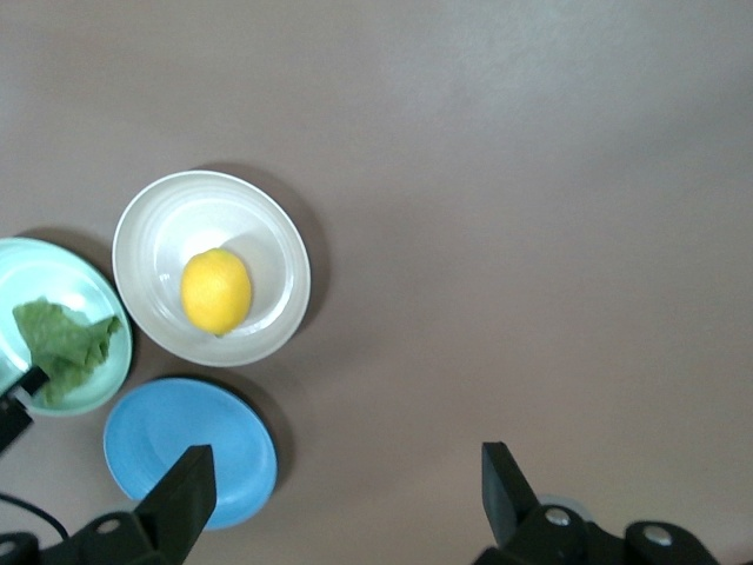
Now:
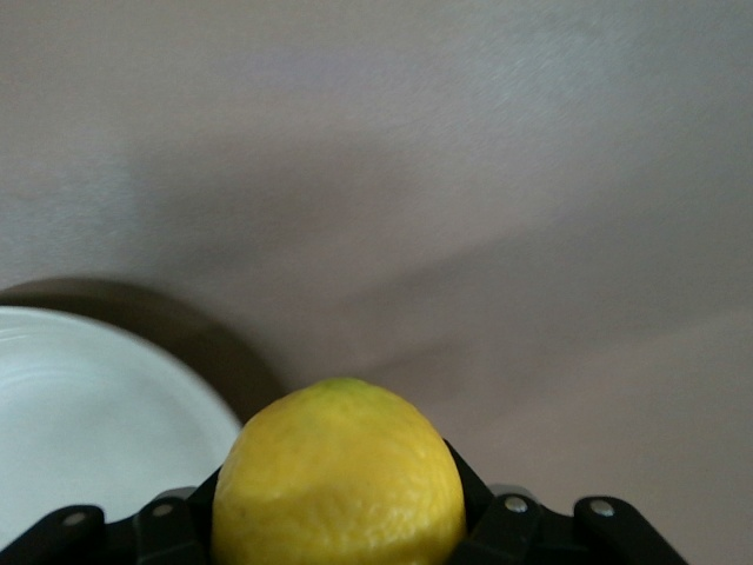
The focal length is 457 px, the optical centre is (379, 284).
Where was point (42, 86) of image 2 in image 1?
[185, 76]
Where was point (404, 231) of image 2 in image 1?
[347, 115]
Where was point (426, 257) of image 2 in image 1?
[360, 126]
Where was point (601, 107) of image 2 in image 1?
[430, 37]
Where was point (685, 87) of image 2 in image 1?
[469, 20]
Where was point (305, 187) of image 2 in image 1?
[299, 101]
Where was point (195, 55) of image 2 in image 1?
[245, 50]
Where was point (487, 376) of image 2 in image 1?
[403, 185]
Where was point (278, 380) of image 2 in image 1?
[301, 201]
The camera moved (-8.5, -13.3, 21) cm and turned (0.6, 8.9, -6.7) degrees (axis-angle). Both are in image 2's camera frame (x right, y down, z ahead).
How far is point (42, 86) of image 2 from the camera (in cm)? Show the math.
Same point in image 1: (185, 76)
Lens distortion: small
Without the rotation = (185, 76) rotated by (-0.6, -8.9, 6.7) degrees = (124, 39)
Shift in x = 124 - 42 = 82 px
Pixels from centre = 124 - 379 = -255 px
Depth = (focal length × move right - pixels from centre × move ahead) / shift = (457 × (-8.5) - (-255) × 21) / 82 = (-3884.5 - (-5355)) / 82 = 1470.5 / 82 = 17.9 cm
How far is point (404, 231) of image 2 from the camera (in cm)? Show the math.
Same point in image 1: (347, 115)
Lens distortion: small
Without the rotation = (347, 115) rotated by (-0.6, -8.9, 6.7) degrees = (295, 110)
Shift in y = 110 - 231 = -121 px
Pixels from centre = 110 - 284 = -174 px
Depth = (focal length × move down - pixels from centre × move ahead) / shift = (457 × (-13.3) - (-174) × 21) / (-121) = (-6078.1 - (-3654)) / (-121) = -2424.1 / (-121) = 20.0 cm
